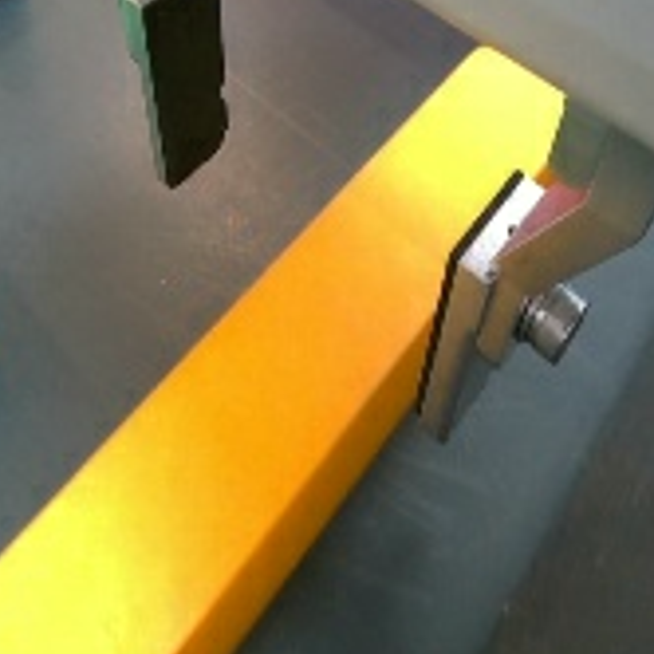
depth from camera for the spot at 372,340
The camera is 151 mm from the spot at 372,340.
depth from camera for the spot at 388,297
The camera is 158 mm from the spot at 388,297.
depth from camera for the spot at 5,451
The camera is 167 mm from the spot at 5,451.
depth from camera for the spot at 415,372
The camera is 165 mm from the spot at 415,372.
